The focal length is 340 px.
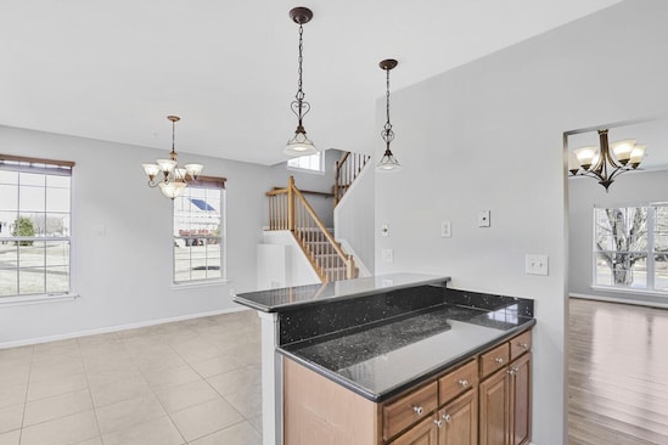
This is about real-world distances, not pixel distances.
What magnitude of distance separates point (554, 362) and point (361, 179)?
4.47m

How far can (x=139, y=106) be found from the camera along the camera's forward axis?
11.5 feet

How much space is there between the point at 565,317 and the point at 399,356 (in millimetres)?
1298

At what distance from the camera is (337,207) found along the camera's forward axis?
6.56 meters

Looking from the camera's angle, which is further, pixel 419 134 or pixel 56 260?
pixel 56 260

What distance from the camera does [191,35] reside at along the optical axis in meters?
2.28

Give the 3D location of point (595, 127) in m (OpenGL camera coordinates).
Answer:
(1.54, 0.56, -2.15)

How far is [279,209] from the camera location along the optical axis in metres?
6.28

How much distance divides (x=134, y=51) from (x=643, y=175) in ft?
29.1

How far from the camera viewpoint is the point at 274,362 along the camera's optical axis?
1.64 meters

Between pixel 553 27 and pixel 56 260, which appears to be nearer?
pixel 553 27

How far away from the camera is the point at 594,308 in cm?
679

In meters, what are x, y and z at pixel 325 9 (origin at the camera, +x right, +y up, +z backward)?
(-0.06, 1.23, -2.04)

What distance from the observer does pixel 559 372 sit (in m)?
2.21

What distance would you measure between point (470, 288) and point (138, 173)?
15.8 ft

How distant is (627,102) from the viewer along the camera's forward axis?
2.03 meters

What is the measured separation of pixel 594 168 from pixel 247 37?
11.9ft

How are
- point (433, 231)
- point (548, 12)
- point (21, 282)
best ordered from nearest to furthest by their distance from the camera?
point (548, 12) → point (433, 231) → point (21, 282)

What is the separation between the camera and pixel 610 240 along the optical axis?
299 inches

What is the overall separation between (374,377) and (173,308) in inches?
193

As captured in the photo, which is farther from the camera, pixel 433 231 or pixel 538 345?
pixel 433 231

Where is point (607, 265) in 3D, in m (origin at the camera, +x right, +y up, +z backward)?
(5.77, -0.93, -7.62)

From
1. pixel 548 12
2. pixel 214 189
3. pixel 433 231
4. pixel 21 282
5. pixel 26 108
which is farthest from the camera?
pixel 214 189
